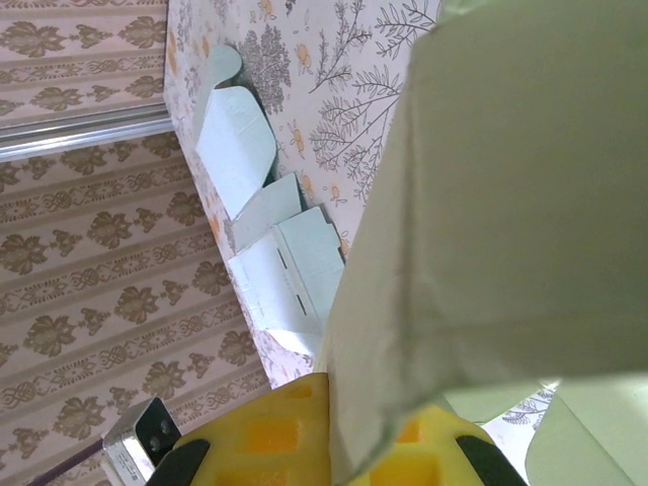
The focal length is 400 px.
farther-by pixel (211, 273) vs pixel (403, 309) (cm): 67.5
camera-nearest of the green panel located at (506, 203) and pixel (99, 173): green panel located at (506, 203)
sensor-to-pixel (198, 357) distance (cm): 71.8
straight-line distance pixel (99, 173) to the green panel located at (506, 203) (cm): 76.9
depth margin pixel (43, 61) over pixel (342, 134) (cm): 27.6
